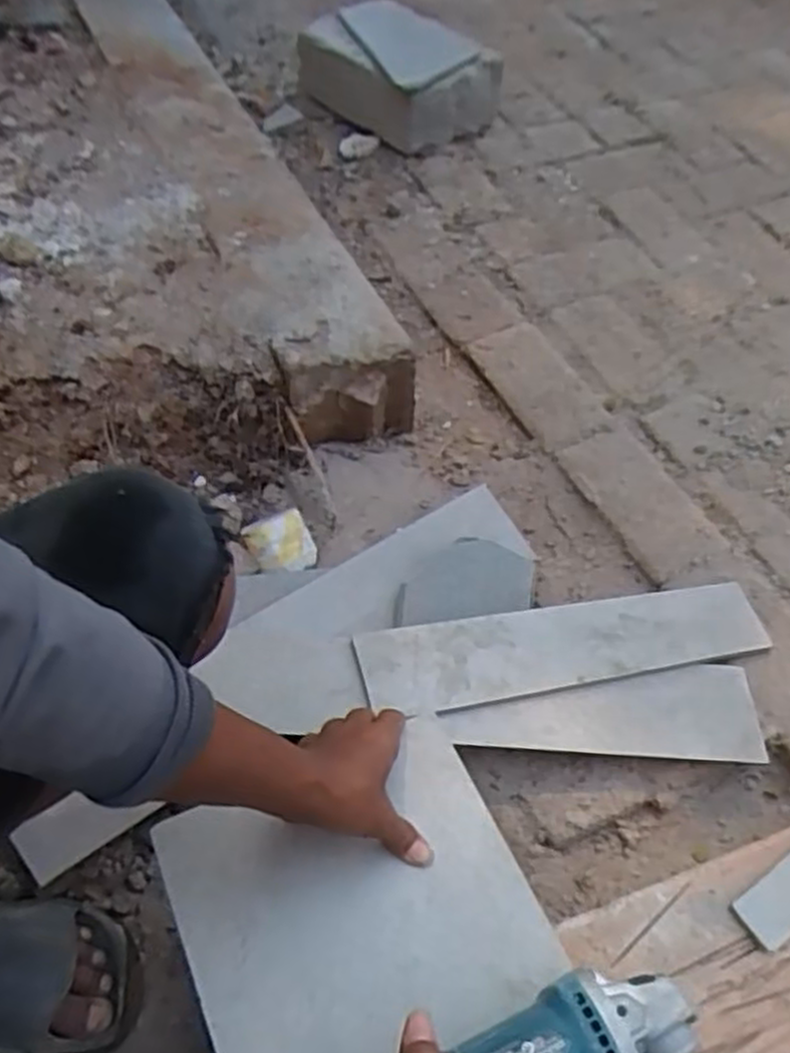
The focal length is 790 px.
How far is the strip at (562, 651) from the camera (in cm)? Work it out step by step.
Edge pixels: (361, 680), (761, 621)
True size: about 38.3 cm
Apparent size = sqrt((761 - 361)^2 + (680 - 621)^2) = 404 px
Depth = focal length * true size / apparent size = 790 * 38.3 / 404 = 74.9 cm
